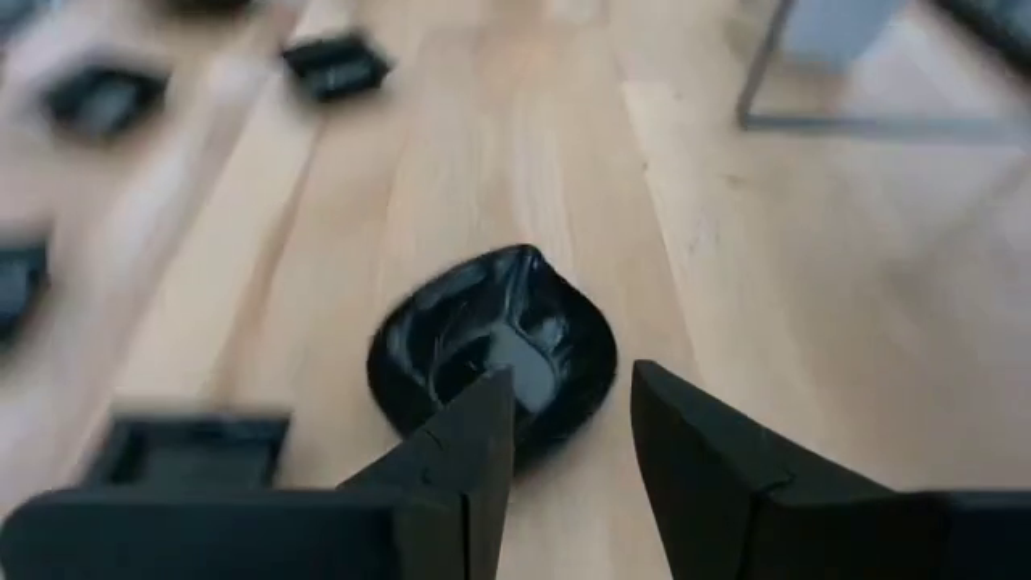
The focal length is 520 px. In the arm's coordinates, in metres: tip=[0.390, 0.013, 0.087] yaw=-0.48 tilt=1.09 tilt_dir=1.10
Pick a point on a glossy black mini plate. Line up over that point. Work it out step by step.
Glossy black mini plate: pixel (495, 316)
Spot straight below the gripper: (552, 528)
Offset right in the image ≈ -0.020 m
Offset up in the image ≈ 0.062 m
Image right, in the arm's axes = (cos(yaw), sin(yaw)) = (cos(-0.48), sin(-0.48)) = (0.887, -0.462)
Image up, in the arm's axes = (-sin(yaw), cos(yaw)) = (0.462, 0.887)
Move = offset right · image right + offset up · image up = -0.020 · (0.887, -0.462) + 0.062 · (0.462, 0.887) = (0.011, 0.064) m
Target = tip + move = (0.390, 0.013) + (0.011, 0.064) = (0.401, 0.077) m
Distance to move = √(0.011² + 0.064²) = 0.065 m
Lined up before moving (within 0.02 m)? 0.065 ≥ 0.02, so no
